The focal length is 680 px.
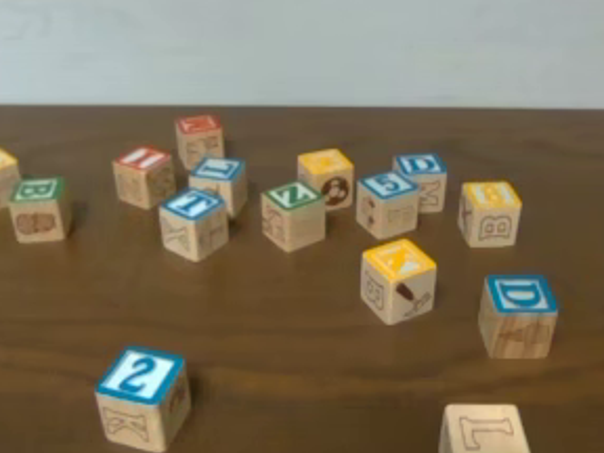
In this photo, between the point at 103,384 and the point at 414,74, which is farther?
the point at 414,74

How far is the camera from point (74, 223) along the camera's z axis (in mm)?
457

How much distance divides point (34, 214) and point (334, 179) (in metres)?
0.192

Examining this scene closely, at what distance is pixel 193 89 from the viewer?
61.6 centimetres

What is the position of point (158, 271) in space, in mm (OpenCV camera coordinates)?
(-86, 27, 413)

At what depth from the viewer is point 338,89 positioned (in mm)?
611

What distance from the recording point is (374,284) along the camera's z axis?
14.54 inches

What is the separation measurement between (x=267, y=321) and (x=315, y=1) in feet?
1.025

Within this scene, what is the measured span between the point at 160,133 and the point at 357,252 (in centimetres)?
23.8

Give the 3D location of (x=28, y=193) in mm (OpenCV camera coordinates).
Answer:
(-172, -21, 430)

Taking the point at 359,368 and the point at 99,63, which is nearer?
the point at 359,368

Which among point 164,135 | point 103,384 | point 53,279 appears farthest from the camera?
point 164,135

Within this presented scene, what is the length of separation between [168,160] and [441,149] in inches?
8.63

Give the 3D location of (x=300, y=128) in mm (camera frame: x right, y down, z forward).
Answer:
(0, -83, 580)

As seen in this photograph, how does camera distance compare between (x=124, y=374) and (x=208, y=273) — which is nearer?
(x=124, y=374)

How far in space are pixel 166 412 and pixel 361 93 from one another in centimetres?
39.2

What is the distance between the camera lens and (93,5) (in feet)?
1.897

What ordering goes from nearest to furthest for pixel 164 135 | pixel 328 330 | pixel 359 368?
pixel 359 368 → pixel 328 330 → pixel 164 135

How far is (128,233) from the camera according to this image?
0.447 m

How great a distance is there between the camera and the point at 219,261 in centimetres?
42.0

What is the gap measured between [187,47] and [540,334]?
1.306ft

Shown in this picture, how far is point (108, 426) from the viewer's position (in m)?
0.300

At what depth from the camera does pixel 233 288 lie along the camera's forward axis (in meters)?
0.398
